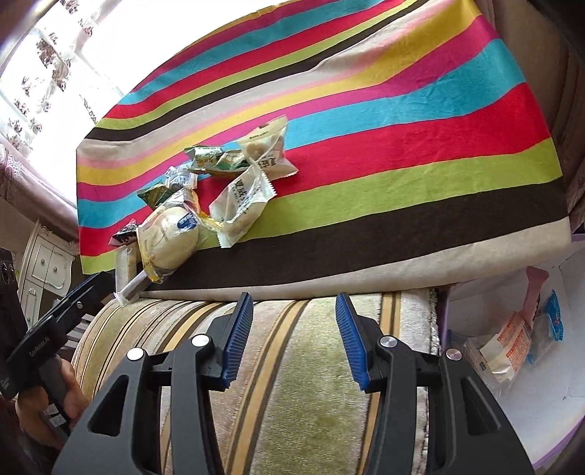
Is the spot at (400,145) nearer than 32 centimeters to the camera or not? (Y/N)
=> Y
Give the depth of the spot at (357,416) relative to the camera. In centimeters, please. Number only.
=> 8.8
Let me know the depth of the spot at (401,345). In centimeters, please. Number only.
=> 7.2
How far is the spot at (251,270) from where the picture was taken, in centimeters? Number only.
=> 19.8
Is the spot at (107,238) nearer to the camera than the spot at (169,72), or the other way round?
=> spot at (107,238)
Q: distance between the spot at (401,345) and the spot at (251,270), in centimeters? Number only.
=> 15.0
